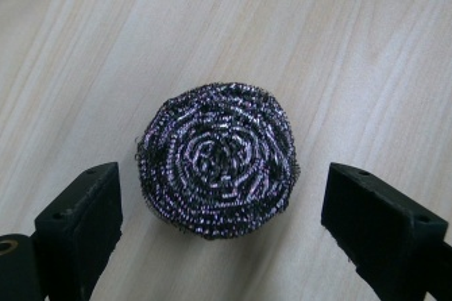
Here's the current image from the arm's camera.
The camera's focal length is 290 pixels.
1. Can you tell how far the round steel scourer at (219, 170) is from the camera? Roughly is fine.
10 centimetres
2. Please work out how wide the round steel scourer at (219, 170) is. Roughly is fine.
5 centimetres
